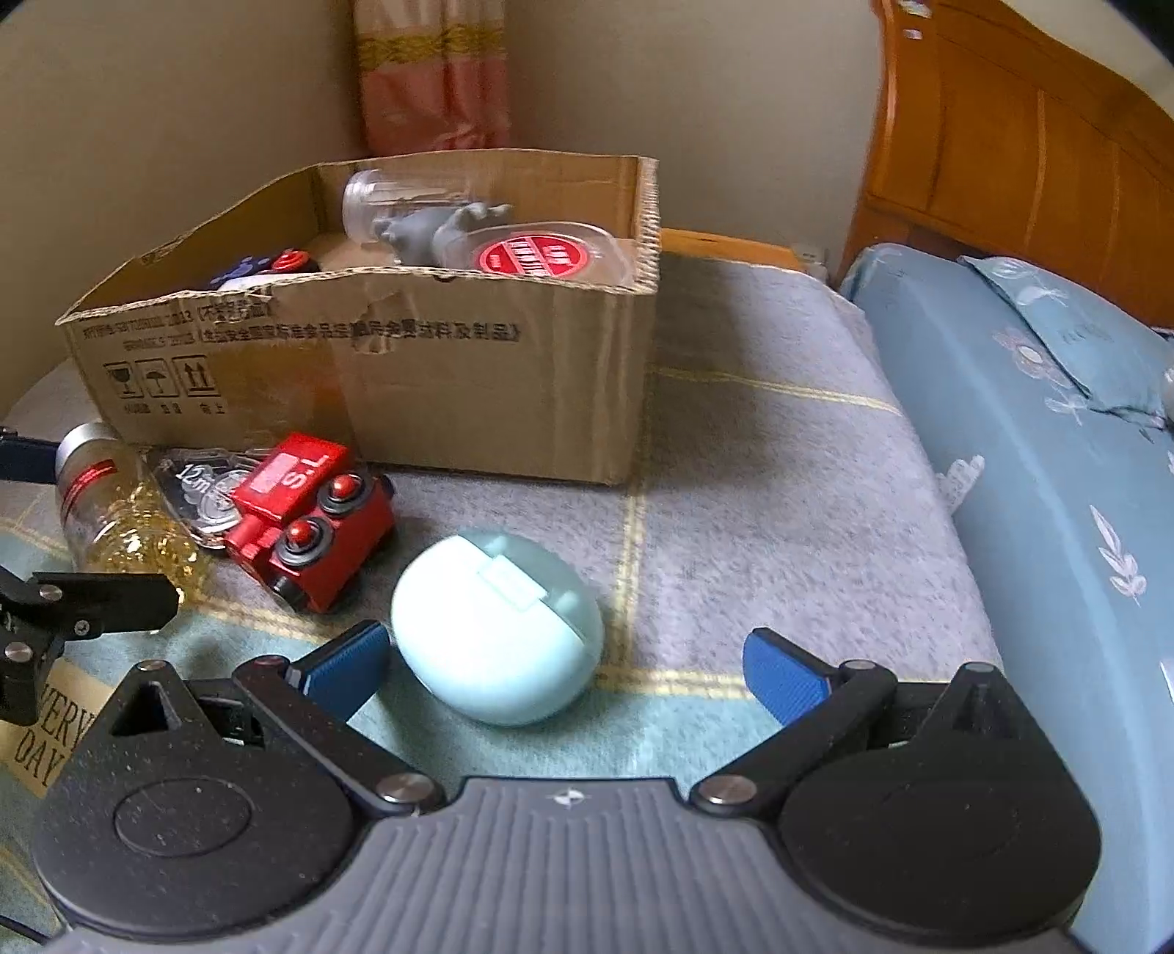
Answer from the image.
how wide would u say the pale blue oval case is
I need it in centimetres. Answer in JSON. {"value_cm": 5.4}
